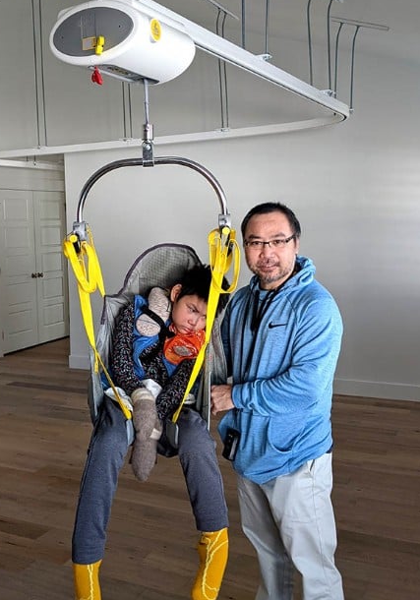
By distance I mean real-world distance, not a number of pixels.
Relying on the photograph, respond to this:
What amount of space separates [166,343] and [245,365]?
1.07 ft

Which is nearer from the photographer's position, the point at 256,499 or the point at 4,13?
the point at 256,499

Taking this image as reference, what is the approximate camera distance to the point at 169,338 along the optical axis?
245 centimetres

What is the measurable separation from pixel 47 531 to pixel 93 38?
2645 mm

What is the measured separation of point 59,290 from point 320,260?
169 inches

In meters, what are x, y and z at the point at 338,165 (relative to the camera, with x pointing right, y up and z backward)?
(1.17, 1.22, -6.17)

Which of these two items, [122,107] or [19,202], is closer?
[122,107]

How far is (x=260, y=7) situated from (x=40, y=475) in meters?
3.49

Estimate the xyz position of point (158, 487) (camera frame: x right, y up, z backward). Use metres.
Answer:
(-0.31, -1.14, -4.12)

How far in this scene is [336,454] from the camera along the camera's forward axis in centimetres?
469

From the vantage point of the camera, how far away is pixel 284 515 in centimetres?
214

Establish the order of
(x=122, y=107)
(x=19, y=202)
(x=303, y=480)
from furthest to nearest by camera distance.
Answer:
(x=19, y=202)
(x=122, y=107)
(x=303, y=480)

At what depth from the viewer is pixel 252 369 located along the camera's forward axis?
2211mm

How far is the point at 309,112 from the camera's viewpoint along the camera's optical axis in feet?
20.6

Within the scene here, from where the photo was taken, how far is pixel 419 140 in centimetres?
585

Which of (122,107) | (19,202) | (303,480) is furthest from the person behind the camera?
(19,202)

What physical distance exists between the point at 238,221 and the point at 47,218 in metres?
3.41

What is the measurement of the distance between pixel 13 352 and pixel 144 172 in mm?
2998

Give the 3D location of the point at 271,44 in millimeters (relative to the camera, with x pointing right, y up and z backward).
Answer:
(568, 2344, -6244)

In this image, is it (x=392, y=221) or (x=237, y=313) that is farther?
(x=392, y=221)

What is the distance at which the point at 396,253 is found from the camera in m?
6.04

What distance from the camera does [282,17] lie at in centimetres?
493

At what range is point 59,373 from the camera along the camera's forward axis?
7271 mm
